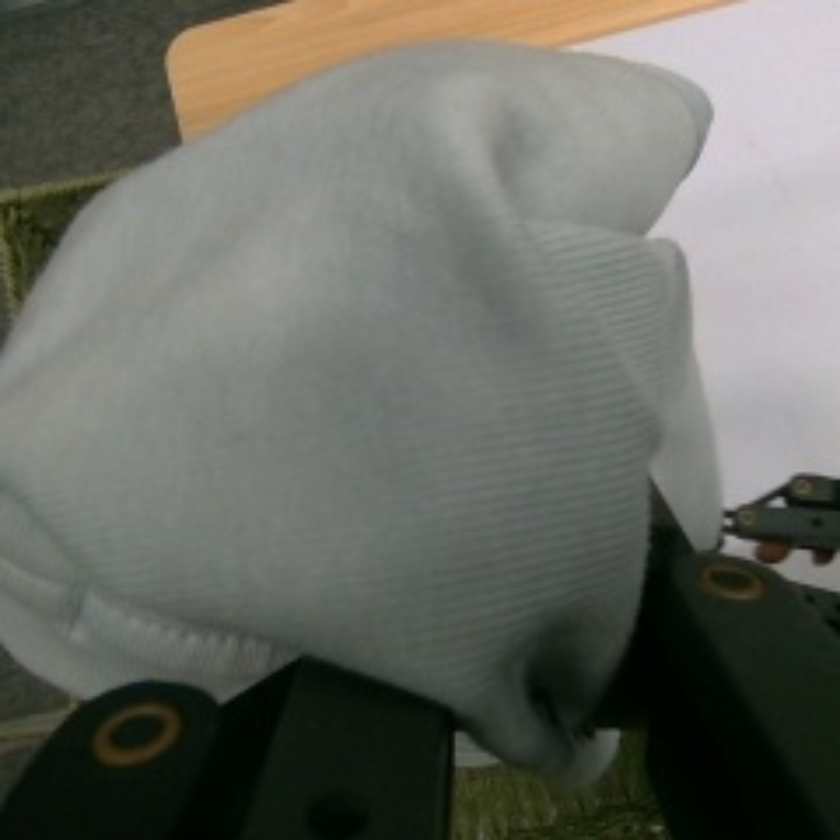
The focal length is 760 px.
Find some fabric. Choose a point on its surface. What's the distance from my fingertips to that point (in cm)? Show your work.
Where the fingertips would meet: at (499, 470), depth ≈ 11.4 cm
Fabric: at (327, 418), depth ≈ 7.2 cm
Forward = object depth - fingertip depth = 7.2 - 11.4 = -4.2 cm
Right of the fingertips ≈ -2.0 cm
Down from the fingertips ≈ -0.8 cm
Straight-line distance = √(forward² + right² + down²) = √((-4.2)² + (-2.0)² + (-0.8)²) = 4.7 cm
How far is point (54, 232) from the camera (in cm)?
39.4
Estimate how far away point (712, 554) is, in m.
0.083
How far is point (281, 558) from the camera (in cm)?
7.1
